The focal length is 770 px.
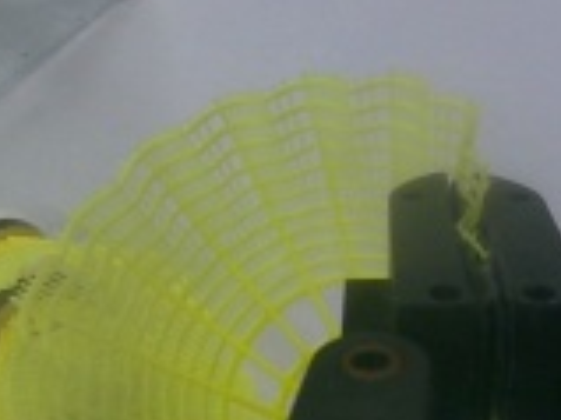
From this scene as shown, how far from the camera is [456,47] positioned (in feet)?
0.88

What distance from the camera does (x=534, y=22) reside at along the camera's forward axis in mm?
268

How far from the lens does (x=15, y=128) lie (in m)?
0.28

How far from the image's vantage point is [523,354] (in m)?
0.08

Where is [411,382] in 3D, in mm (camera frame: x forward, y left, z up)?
(70, -12, -16)

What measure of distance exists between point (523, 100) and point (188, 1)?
14.0 centimetres

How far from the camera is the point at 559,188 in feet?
0.73

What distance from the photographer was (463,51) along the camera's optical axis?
0.27 metres

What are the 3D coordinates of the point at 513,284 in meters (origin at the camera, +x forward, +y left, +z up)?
(0.083, -0.026, -0.008)

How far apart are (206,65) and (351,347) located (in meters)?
0.22

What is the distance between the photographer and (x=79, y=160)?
0.27 metres

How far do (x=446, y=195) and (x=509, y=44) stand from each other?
6.60 inches

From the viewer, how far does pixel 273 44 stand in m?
0.29

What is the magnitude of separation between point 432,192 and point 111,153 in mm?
167

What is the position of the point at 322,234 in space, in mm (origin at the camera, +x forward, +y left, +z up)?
(179, -10, -6)

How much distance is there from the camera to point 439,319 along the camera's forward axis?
0.08 metres

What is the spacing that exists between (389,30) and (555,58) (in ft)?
0.20
